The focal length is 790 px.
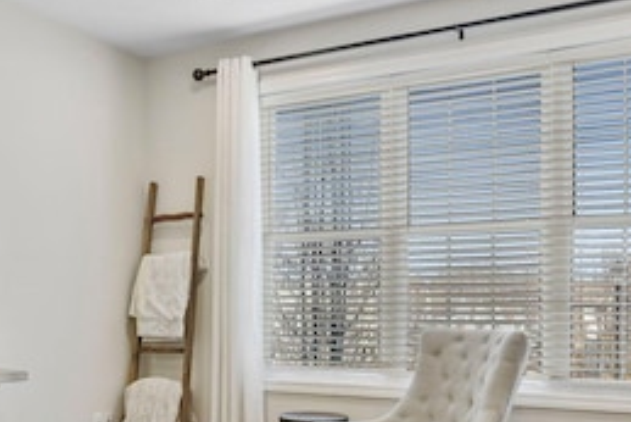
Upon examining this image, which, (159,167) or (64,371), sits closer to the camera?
(64,371)

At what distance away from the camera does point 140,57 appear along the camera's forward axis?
16.6ft

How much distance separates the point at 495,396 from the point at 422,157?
1436 mm

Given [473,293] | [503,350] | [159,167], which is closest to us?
[503,350]

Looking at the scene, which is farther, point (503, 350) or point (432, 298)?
point (432, 298)

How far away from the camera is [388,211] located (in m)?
4.44

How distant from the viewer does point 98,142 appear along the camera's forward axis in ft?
15.1

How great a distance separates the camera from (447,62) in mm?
4343

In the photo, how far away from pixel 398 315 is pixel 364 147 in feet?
3.11

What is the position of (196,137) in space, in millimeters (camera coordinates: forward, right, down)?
(4879, -741, -438)

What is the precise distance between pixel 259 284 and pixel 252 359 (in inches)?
17.0

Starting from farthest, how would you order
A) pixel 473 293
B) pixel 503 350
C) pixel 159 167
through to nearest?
1. pixel 159 167
2. pixel 473 293
3. pixel 503 350

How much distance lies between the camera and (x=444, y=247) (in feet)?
14.1

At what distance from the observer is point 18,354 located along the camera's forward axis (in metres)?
3.89

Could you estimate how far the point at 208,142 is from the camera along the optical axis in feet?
15.9

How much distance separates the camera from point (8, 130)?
395 centimetres

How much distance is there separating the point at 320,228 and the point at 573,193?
132 cm

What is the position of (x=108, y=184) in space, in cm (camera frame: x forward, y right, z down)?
(466, -124, -16)

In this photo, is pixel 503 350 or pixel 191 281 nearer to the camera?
pixel 503 350

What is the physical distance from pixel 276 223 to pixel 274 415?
1.12 meters

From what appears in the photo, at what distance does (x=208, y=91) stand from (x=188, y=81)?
16 cm

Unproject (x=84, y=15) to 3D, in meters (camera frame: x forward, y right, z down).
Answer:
(4.30, -1.26, -1.05)

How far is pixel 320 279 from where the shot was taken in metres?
4.58
